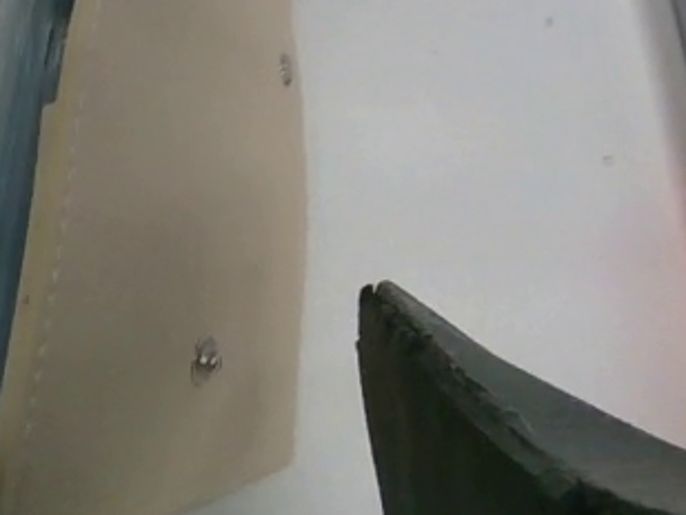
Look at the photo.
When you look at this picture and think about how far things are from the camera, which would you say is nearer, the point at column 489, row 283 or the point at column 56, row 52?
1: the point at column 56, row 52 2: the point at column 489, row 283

1: the point at column 56, row 52

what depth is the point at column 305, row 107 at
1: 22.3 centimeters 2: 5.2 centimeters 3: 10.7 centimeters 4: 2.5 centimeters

1: 22.3 centimeters

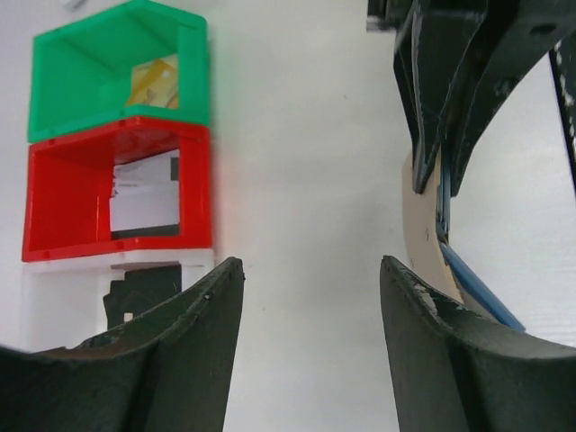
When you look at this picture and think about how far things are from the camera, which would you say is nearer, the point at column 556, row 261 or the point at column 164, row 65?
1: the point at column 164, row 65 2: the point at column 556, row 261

2: the point at column 556, row 261

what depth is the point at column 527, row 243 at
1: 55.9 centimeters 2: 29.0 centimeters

2: 29.0 centimeters

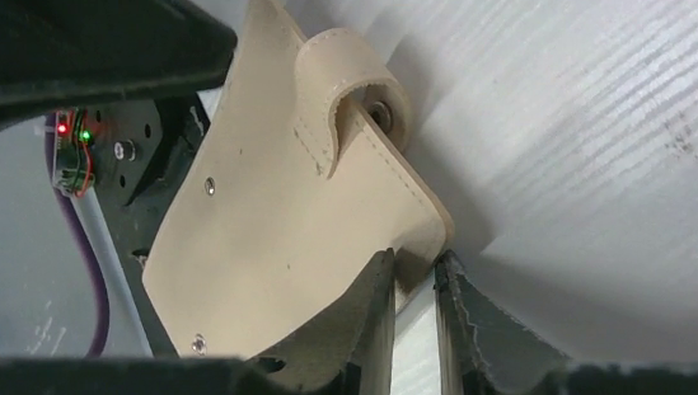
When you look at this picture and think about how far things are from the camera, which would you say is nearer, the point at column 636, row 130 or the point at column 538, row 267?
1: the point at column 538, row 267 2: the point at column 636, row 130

2: the point at column 636, row 130

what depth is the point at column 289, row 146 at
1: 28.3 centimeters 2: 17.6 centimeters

2: 17.6 centimeters

